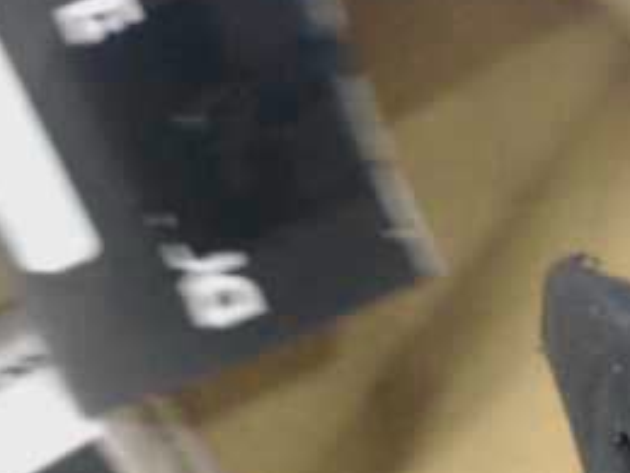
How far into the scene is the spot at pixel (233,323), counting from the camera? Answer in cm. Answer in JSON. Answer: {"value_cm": 18.9}
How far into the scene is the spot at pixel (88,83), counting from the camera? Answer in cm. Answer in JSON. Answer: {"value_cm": 17.5}
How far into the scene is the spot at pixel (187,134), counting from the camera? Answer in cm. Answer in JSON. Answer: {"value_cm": 18.0}
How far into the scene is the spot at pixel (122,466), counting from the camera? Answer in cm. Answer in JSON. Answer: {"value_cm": 19.5}
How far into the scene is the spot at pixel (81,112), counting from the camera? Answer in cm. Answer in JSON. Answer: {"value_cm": 17.6}
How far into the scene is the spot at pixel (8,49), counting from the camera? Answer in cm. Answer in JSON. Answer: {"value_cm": 17.2}
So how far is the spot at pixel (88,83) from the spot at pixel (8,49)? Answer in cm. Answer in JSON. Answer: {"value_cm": 1.0}
